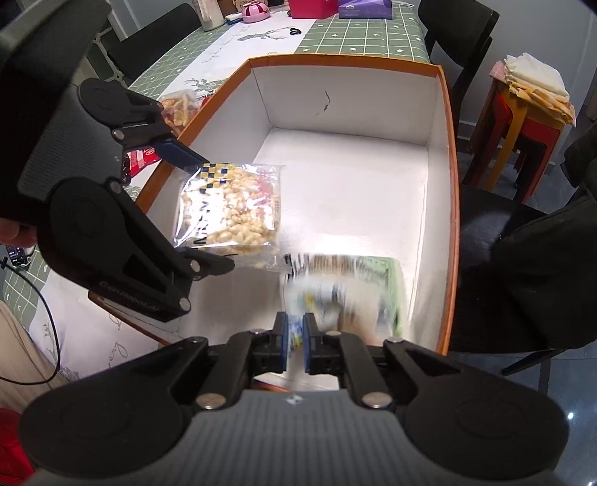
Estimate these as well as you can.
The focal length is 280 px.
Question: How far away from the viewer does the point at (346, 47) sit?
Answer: 484 mm.

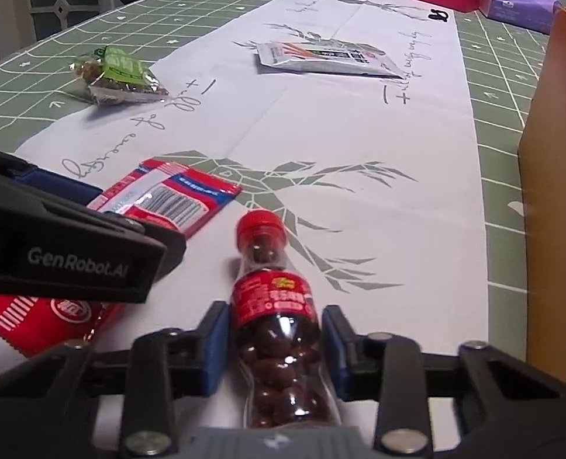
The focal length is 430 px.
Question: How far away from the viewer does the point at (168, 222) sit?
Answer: 198 mm.

